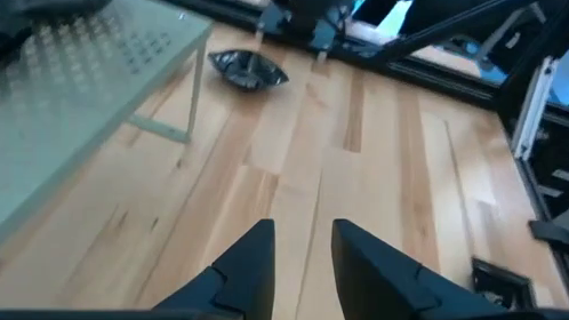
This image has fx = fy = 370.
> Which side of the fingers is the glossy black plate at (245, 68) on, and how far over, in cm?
Roughly 5cm left.
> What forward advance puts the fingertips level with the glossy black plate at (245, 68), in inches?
The glossy black plate at (245, 68): 16in.
